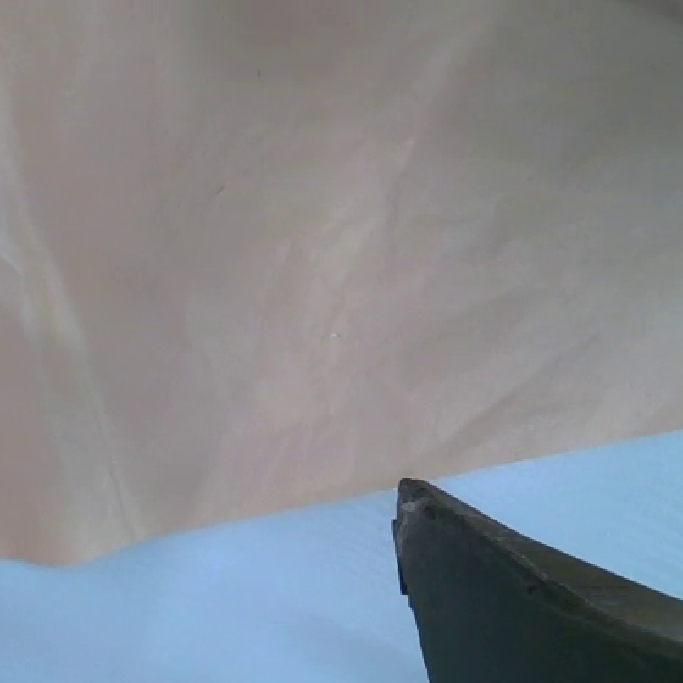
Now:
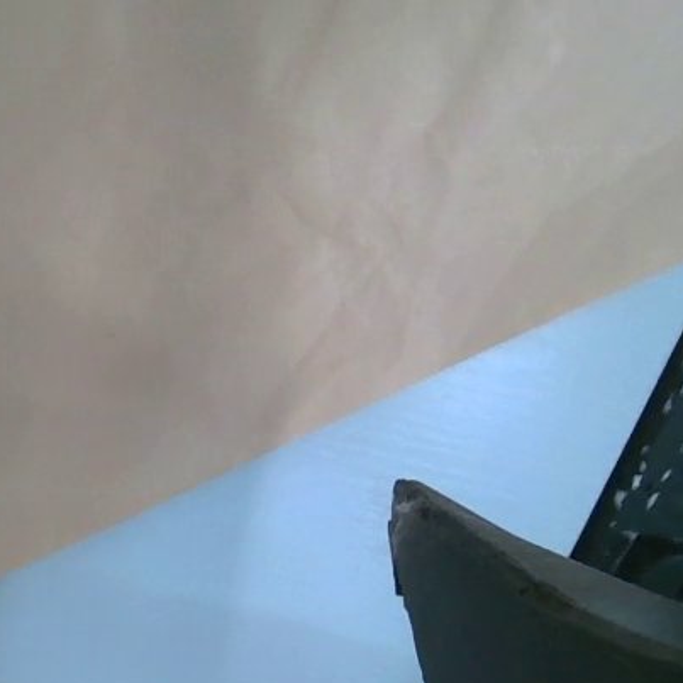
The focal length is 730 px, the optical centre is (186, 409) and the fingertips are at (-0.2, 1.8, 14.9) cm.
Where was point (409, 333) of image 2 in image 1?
[602, 401]
